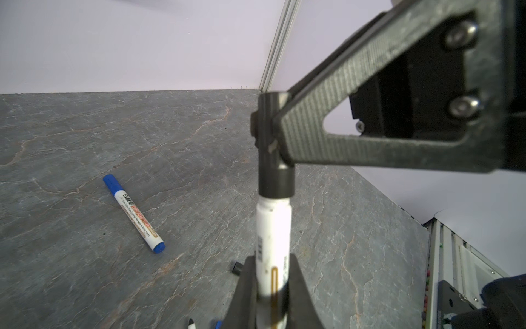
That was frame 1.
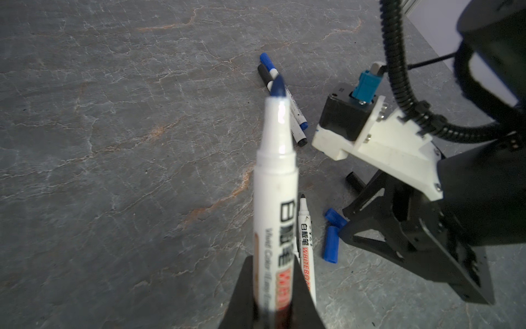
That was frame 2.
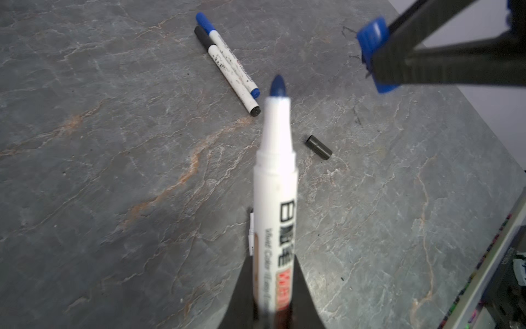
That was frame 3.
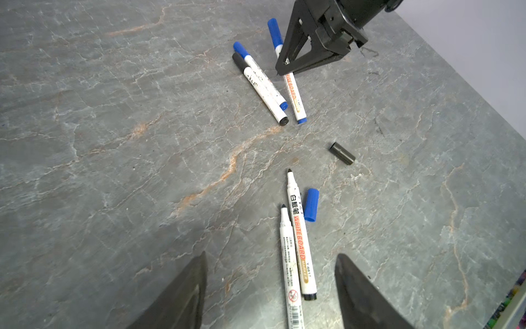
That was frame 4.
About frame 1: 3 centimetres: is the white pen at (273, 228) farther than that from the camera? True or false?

true

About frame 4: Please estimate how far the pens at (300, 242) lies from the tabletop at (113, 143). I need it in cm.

22.5 centimetres

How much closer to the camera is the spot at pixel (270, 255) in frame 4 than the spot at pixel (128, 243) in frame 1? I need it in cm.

4.3 centimetres

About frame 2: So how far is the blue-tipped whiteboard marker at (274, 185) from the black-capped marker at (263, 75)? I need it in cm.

26.4 centimetres

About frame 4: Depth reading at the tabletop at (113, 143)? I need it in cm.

20.4 centimetres

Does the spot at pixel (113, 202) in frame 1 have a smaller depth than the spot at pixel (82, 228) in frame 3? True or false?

false

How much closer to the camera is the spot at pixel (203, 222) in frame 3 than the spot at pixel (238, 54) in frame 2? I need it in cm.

12.4 centimetres

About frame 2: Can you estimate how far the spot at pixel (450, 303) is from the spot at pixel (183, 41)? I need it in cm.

48.1 centimetres

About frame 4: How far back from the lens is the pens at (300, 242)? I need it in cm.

18.9 centimetres

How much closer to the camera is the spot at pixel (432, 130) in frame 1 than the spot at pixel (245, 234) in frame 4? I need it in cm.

12.2 centimetres

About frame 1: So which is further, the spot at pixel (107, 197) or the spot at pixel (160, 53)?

the spot at pixel (160, 53)

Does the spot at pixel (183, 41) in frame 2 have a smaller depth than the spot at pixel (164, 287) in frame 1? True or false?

false

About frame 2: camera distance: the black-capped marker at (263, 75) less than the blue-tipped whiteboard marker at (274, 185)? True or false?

false

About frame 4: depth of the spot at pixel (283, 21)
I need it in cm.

38.1 centimetres

